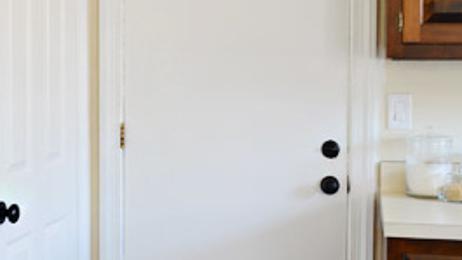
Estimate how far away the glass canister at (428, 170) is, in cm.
271.6
